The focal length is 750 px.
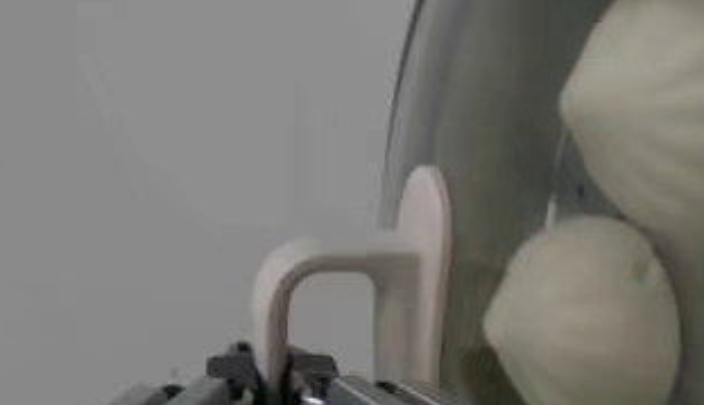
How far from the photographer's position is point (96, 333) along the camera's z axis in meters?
0.495

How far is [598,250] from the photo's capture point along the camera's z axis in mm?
270

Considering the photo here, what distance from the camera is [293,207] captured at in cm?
50.7

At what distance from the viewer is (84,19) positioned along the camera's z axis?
0.465 meters

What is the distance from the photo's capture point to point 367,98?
1.650ft

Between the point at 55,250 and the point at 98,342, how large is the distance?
7.1 cm

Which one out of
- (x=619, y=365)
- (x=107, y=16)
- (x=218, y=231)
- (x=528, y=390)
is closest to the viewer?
(x=619, y=365)

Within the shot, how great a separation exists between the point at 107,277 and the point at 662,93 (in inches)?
15.13

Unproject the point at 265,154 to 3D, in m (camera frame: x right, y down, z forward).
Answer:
(-0.059, -0.032, 0.498)

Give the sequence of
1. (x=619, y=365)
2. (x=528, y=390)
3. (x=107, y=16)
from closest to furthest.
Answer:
(x=619, y=365) < (x=528, y=390) < (x=107, y=16)

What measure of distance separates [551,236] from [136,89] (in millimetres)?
297

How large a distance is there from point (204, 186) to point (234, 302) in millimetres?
83

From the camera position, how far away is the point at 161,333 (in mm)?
503

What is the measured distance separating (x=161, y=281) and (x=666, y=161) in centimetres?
36.3

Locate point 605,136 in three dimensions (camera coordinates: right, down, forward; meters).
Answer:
(0.069, -0.018, 0.221)

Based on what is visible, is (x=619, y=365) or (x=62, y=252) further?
(x=62, y=252)

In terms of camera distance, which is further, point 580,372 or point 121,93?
point 121,93

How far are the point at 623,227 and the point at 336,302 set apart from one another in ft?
0.904

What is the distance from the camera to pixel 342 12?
49.2 centimetres

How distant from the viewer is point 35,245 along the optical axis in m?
0.479

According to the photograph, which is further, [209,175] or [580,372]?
[209,175]

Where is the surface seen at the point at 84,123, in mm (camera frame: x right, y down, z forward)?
(-178, -53, 474)

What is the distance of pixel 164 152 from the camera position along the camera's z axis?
19.13 inches
